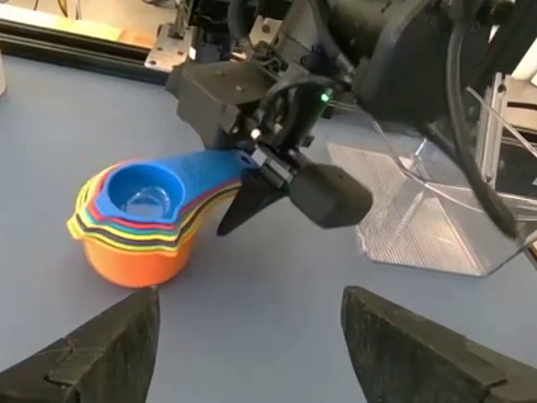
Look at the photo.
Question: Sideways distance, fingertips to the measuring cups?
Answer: Should be 5.9cm to the left.

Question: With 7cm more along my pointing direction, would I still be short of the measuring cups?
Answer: yep

